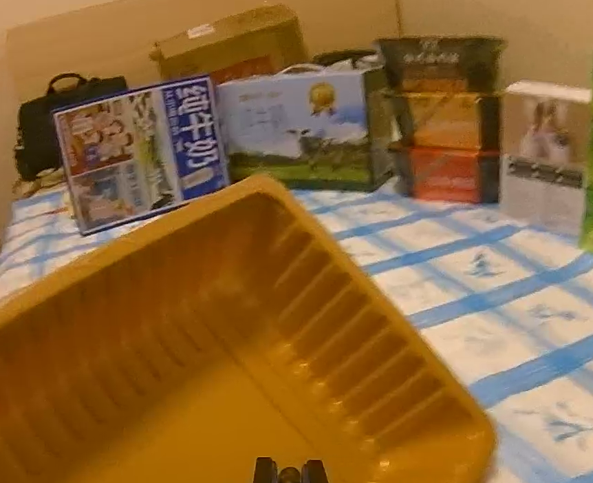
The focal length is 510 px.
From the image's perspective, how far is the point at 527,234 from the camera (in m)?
0.605

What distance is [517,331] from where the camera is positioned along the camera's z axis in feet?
1.351

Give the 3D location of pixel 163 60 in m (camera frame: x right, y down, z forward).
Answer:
(-0.372, -0.535, 1.387)

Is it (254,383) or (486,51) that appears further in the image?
(486,51)

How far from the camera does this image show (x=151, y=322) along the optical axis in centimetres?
27.1

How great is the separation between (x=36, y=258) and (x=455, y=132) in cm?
67.0

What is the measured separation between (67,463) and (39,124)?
55.72 inches

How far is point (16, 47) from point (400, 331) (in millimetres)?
1582

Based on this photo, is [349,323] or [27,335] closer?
[27,335]

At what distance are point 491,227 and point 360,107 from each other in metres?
0.289

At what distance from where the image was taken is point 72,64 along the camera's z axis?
1446 millimetres

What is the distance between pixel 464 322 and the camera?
1.427ft

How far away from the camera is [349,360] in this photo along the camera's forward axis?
299mm

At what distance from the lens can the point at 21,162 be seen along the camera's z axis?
54.29 inches

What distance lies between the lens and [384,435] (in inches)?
11.59

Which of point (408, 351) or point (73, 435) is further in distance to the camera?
point (408, 351)

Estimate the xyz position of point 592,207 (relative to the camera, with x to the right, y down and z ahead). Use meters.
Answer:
(0.345, -0.055, 0.534)

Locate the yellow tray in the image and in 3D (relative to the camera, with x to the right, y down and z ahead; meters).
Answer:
[179, 355], at (-0.065, 0.062, 0.275)
